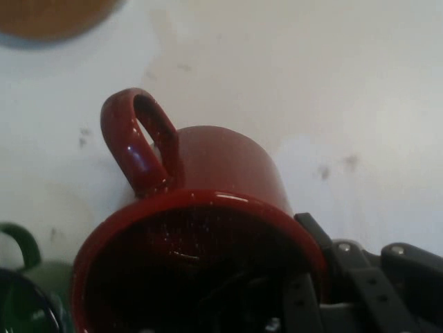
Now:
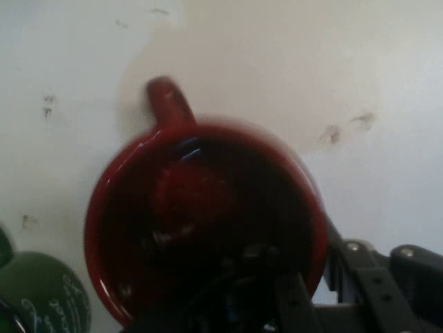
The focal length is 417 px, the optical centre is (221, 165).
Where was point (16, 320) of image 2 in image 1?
[49, 309]
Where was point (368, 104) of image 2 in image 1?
[352, 149]
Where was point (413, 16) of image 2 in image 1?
[390, 80]
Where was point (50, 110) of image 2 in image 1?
[85, 141]
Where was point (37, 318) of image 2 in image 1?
[63, 311]
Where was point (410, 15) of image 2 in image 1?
[387, 79]
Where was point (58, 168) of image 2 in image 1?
[87, 190]
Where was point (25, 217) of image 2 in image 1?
[54, 232]
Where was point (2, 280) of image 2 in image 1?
[36, 278]
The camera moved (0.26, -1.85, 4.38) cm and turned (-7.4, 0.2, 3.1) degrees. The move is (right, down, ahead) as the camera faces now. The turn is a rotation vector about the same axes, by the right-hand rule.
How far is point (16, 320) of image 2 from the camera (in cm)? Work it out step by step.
Match in image 1: (49, 309)
Lens distortion: small
With the camera's turn undone = (49, 309) rotated by (7.4, -0.2, -3.1) degrees = (60, 260)
Parallax in y = 260 - 320 = -60 px
Pixels from centre = 260 - 165 = 95 px
Depth = (focal length * move down - pixels from centre * move ahead) / parallax = (417 * (-1.85) - 95 * 4.38) / (-60) = (-771.45 - 416.1) / (-60) = -1187.55 / (-60) = 19.8 cm
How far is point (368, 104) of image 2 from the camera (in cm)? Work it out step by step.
Match in image 1: (352, 149)
Lens distortion: small
With the camera's turn undone = (352, 149) rotated by (7.4, -0.2, -3.1) degrees = (350, 87)
Parallax in x = 350 - 368 = -18 px
Pixels from centre = 350 - 221 = 129 px
Depth = (focal length * move right - pixels from centre * move ahead) / parallax = (417 * 0.26 - 129 * 4.38) / (-18) = (108.42 - 565.02) / (-18) = -456.6 / (-18) = 25.4 cm
